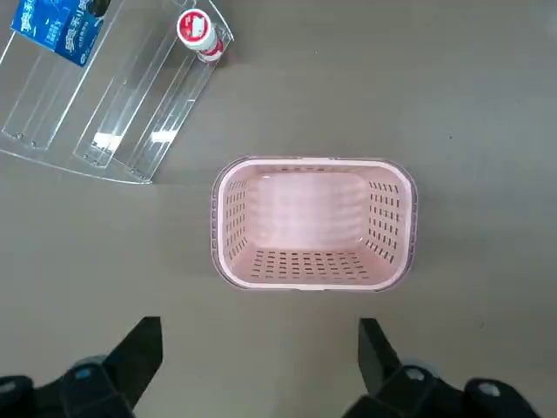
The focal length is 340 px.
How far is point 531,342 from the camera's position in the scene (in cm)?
70.3

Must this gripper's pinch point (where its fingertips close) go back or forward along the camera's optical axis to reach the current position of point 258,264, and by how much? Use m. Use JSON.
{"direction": "forward", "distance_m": 0.437}

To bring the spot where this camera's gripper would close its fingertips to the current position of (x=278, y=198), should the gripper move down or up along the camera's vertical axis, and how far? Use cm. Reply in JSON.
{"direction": "up", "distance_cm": 8.1}

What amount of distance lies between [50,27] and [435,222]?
2.223 feet

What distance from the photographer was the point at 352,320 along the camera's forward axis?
0.70 metres

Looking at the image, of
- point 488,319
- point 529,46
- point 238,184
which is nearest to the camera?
point 238,184

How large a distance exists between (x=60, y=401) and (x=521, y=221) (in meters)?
0.79

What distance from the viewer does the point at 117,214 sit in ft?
2.21

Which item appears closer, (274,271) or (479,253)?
(274,271)

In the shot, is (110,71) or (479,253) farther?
(479,253)

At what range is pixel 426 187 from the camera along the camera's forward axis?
659mm

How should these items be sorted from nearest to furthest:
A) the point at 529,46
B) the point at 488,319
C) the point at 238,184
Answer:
1. the point at 238,184
2. the point at 529,46
3. the point at 488,319

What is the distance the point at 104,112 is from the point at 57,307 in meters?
0.42

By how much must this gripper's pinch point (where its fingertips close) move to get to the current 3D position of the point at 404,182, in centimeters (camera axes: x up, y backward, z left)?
(9.6, -32.8, -18.7)

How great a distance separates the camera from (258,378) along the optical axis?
720mm

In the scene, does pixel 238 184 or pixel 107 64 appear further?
pixel 107 64

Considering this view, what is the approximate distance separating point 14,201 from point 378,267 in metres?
0.71

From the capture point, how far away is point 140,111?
638mm

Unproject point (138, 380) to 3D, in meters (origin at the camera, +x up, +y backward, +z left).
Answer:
(-0.059, -0.118, 0.050)

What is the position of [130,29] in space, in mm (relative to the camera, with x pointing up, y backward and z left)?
(340, -616, 276)

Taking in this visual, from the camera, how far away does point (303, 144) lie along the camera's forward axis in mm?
650

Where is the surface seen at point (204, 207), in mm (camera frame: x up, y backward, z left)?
(12, -669, 148)

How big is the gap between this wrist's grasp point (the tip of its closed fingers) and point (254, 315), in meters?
0.57

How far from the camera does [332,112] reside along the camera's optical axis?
64.1 centimetres

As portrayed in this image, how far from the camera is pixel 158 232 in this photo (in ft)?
2.22

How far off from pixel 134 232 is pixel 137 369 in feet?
2.01

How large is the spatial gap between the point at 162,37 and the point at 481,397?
701 millimetres
